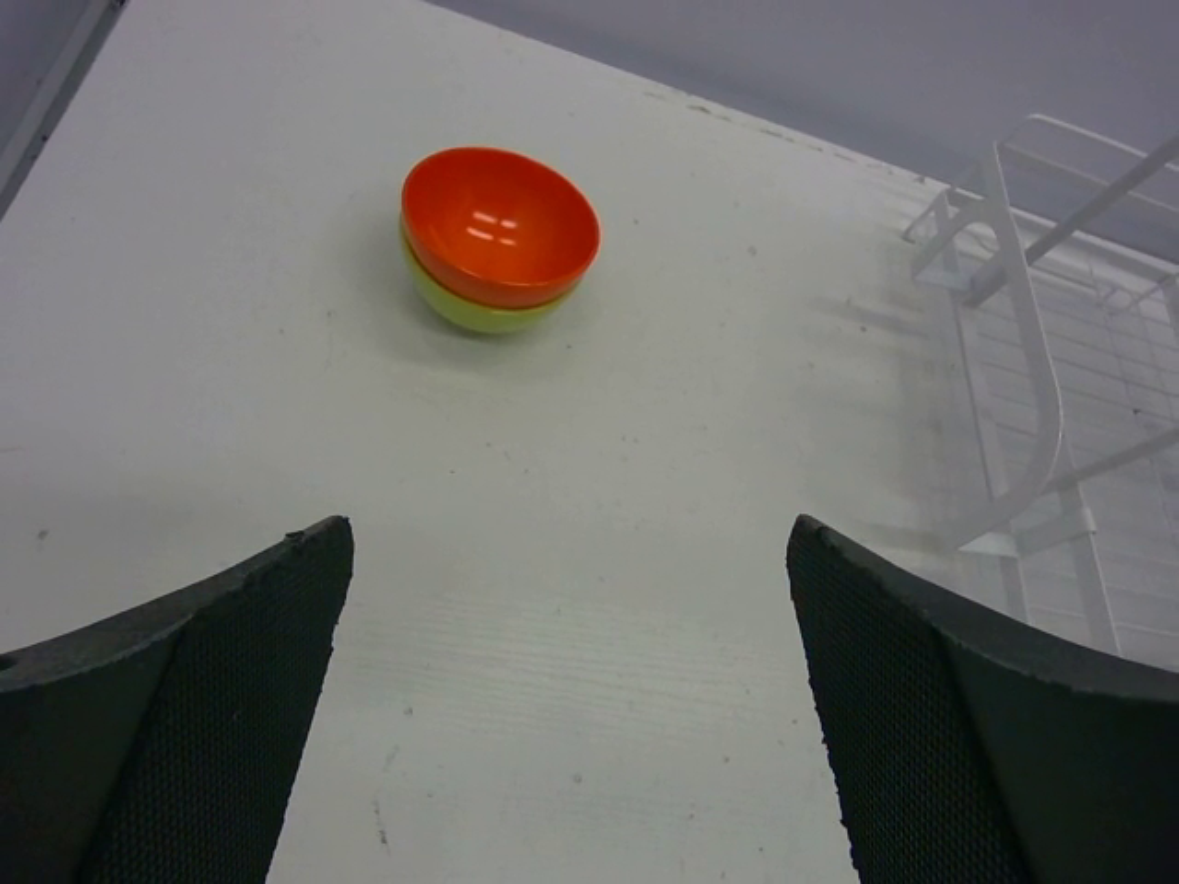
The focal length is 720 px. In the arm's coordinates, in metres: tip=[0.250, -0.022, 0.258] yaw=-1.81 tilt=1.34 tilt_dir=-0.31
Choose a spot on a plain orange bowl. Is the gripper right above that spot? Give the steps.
Plain orange bowl: pixel (498, 225)
Spot straight below the gripper: (429, 720)
Error right in the image ≈ 0.005 m
Error up in the image ≈ 0.280 m
Image right, in the arm's axes = (cos(yaw), sin(yaw)) = (cos(-1.81), sin(-1.81)) = (-0.237, -0.972)
Image up, in the arm's axes = (-sin(yaw), cos(yaw)) = (0.972, -0.237)
Move = error right * image right + error up * image up = 0.005 * (-0.237, -0.972) + 0.280 * (0.972, -0.237) = (0.271, -0.071) m
Target = tip + move = (0.250, -0.022) + (0.271, -0.071) = (0.521, -0.093) m
Distance to move = sqrt(0.271^2 + (-0.071)^2) = 0.280 m
Lined up (within 0.02 m)? 0.280 >= 0.02, so no
